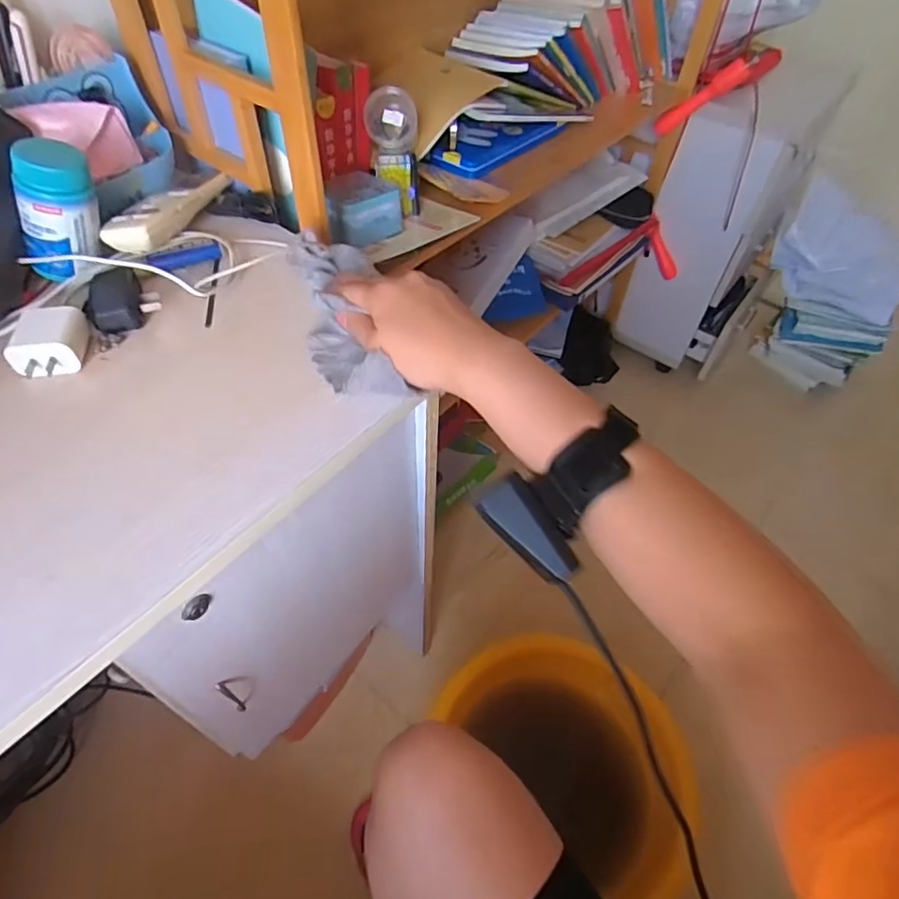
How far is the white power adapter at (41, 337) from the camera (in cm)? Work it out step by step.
Endpoints: (4, 346), (89, 346)
Real size ≈ 6.0 cm
Apparent size = 89 − 4 = 85 px
Focal length ≈ 560 px
Depth = focal length × real size / apparent size = 560 × 6.0 / 85 = 39.5 cm
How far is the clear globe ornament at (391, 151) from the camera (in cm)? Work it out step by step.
Endpoints: (383, 85), (410, 217)
Real size ≈ 15.0 cm
Apparent size = √((410 − 383)² + (217 − 85)²) = 135 px
Depth = focal length × real size / apparent size = 560 × 15.0 / 135 = 62.2 cm
